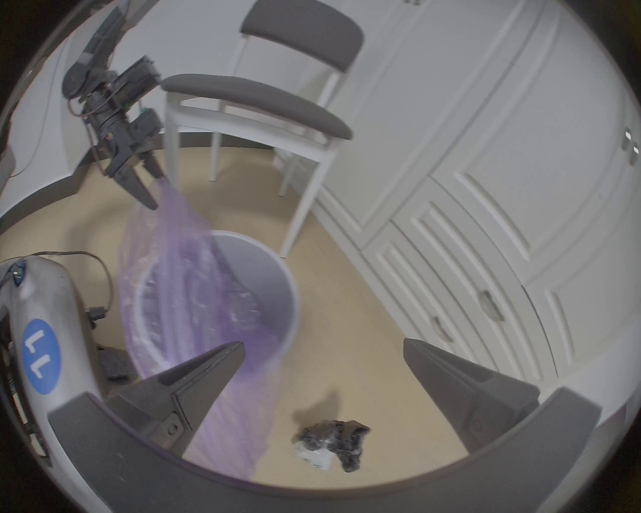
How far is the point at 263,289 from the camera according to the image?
0.329 meters

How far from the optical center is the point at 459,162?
341 millimetres

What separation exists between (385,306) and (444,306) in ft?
0.765

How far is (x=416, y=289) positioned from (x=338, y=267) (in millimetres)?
301

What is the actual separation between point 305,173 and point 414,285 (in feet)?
2.207

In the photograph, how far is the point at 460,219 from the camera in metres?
0.379

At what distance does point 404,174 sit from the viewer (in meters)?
0.464

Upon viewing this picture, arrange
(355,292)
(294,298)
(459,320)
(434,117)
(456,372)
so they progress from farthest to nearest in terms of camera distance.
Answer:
(355,292) → (459,320) → (434,117) → (294,298) → (456,372)

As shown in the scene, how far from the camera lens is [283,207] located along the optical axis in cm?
76.5

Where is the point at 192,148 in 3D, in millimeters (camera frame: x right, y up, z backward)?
(-747, 632, -760)

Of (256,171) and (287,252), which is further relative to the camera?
(256,171)

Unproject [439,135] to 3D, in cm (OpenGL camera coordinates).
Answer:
(32.4, 33.1, -35.4)

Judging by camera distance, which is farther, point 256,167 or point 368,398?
point 256,167

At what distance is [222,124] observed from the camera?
0.241 meters

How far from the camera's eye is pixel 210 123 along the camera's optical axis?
0.231 meters

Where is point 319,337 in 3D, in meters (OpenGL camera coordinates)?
(-0.001, -0.234, -0.476)

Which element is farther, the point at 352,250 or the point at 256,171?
the point at 256,171

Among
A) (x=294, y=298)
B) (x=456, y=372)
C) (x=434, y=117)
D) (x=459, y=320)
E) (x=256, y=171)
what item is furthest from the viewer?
(x=256, y=171)

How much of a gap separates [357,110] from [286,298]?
2.158ft

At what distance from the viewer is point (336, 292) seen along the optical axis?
1.983 feet

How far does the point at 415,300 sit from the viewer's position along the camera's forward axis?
54.0 centimetres

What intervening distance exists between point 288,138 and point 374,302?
609 mm

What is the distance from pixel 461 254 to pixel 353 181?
43.4 centimetres
